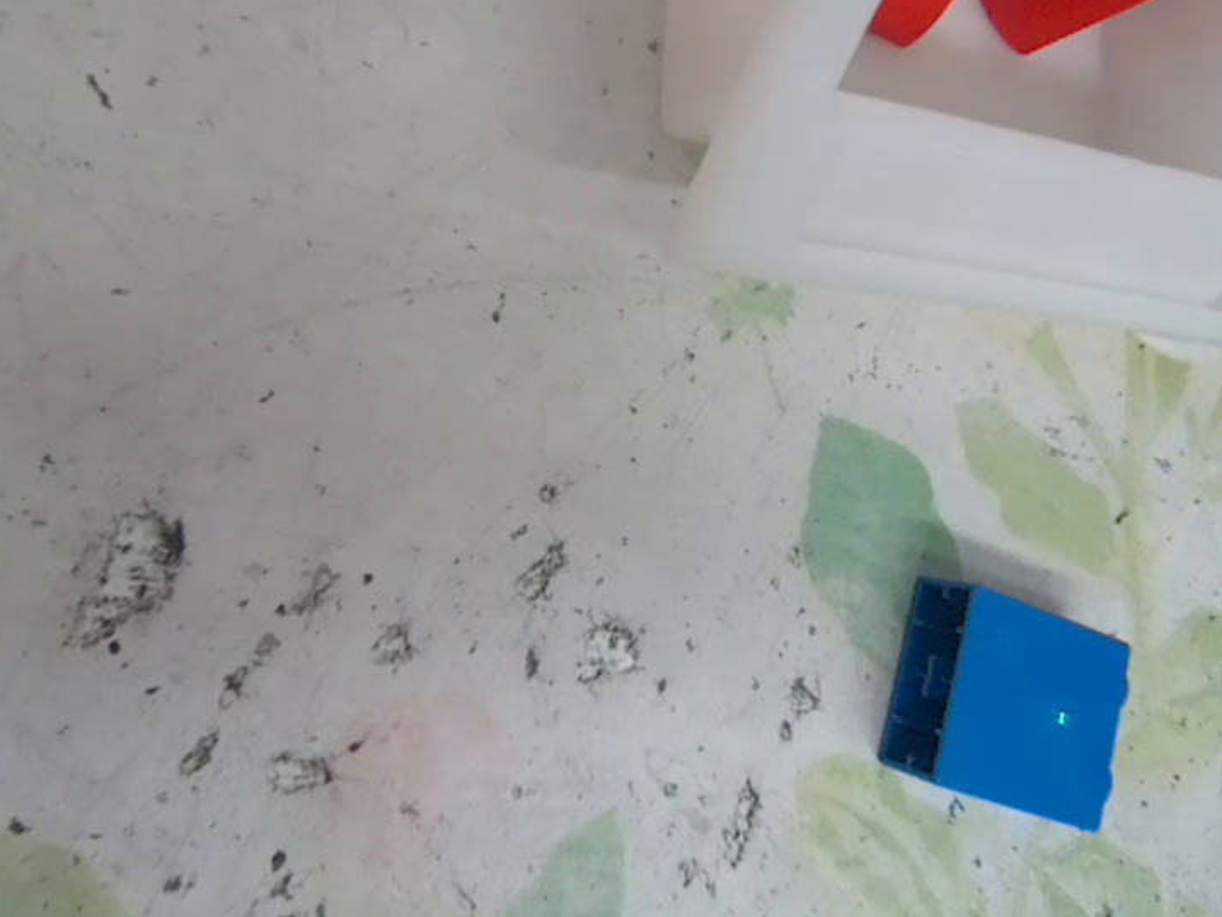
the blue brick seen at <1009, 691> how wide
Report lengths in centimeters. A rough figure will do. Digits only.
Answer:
4
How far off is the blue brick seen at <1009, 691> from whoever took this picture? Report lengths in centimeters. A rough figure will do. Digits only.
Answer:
19
